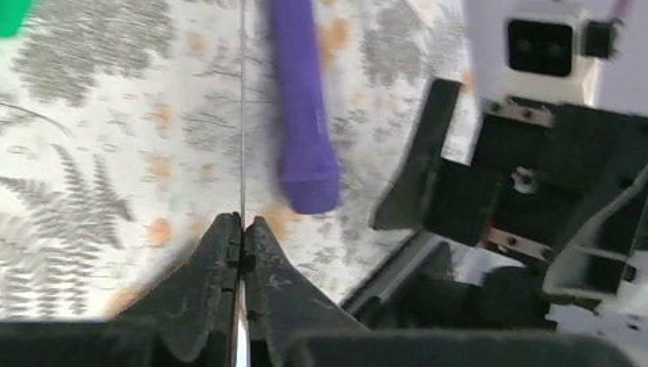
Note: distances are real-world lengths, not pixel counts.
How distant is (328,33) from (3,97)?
1.061 ft

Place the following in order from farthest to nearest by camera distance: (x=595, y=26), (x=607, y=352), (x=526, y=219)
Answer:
(x=526, y=219), (x=595, y=26), (x=607, y=352)

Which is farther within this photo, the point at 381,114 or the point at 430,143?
the point at 381,114

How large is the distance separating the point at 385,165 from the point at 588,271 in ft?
1.056

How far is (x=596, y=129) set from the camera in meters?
0.356

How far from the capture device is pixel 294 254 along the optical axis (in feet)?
1.653

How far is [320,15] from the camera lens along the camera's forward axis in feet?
1.739

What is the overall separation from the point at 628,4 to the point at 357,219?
448 millimetres

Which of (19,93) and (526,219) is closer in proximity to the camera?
(19,93)

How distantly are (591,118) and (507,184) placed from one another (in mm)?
62

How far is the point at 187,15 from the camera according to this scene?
0.392 m

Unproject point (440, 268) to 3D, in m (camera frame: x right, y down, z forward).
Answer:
(0.136, 0.101, 0.731)

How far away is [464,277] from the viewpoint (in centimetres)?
77.8

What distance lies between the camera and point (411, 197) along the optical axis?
36.5cm

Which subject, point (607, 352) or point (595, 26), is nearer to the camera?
point (607, 352)

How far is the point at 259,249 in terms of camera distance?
0.381ft

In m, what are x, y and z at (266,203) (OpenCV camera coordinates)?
(-0.048, 0.015, 0.471)

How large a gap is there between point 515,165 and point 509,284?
0.850 feet

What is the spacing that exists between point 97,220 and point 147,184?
44mm

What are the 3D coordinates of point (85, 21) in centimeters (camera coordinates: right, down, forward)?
(-14.0, -9.5, 32.4)

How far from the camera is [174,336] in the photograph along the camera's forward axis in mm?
74

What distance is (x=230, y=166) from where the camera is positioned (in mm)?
434

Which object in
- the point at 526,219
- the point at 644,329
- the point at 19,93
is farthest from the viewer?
the point at 644,329
